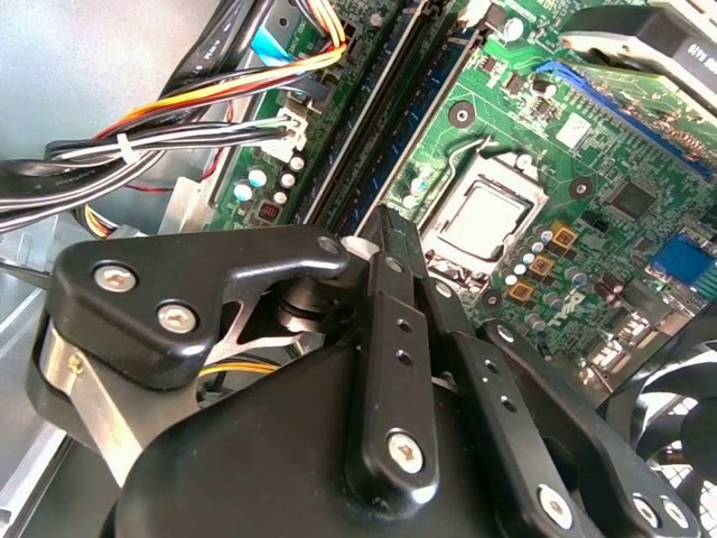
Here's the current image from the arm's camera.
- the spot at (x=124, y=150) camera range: 140 mm
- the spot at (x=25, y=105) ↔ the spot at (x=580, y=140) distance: 255 mm
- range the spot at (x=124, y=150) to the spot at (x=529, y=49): 164 mm
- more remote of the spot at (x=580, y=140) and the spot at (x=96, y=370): the spot at (x=580, y=140)
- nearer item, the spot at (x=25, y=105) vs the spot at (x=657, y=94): the spot at (x=657, y=94)
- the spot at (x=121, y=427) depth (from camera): 65 mm
